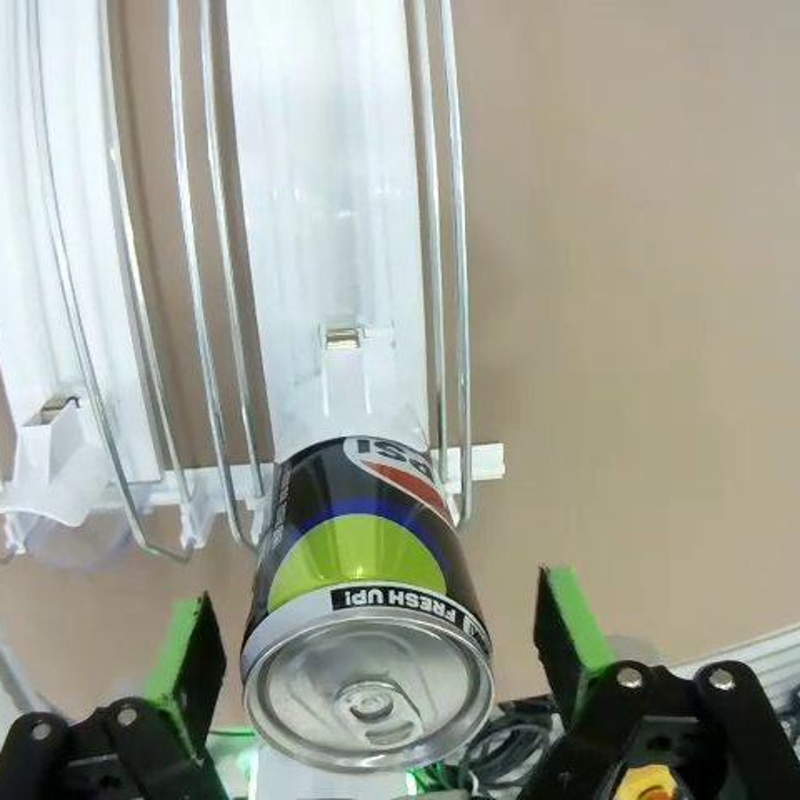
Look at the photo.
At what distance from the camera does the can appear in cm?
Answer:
It's roughly 12.4cm from the lens.
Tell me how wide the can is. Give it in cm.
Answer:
I'd say 5.0cm.
